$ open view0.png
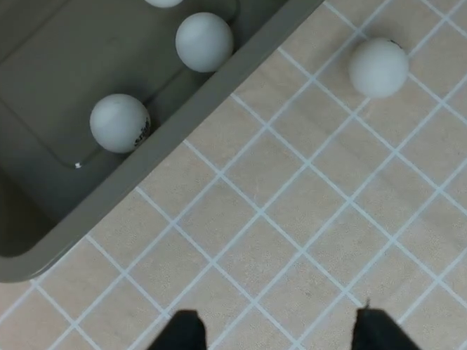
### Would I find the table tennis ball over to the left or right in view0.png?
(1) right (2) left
(1) right

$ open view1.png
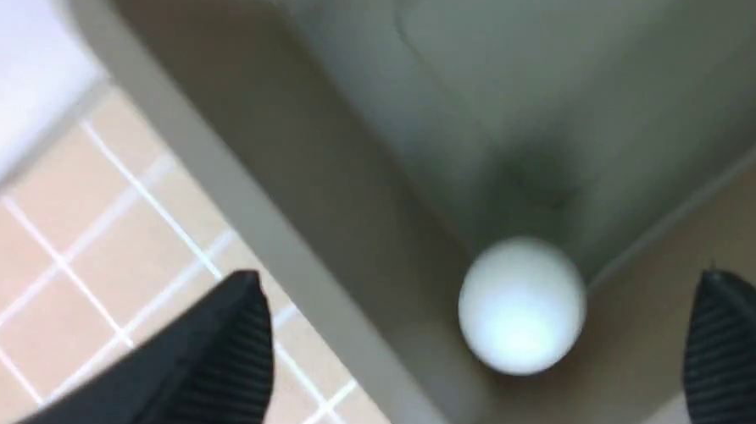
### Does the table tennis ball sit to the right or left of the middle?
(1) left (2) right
(2) right

